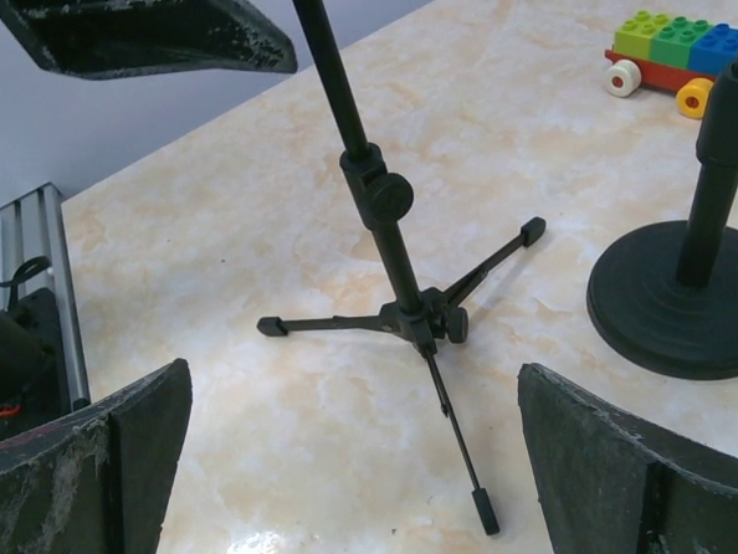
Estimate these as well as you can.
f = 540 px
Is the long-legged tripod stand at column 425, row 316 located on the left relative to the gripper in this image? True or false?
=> False
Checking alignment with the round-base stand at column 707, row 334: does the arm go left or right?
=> right
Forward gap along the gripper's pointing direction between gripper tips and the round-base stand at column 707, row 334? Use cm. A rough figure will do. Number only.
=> 9
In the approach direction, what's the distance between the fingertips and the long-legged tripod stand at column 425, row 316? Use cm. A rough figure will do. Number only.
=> 11
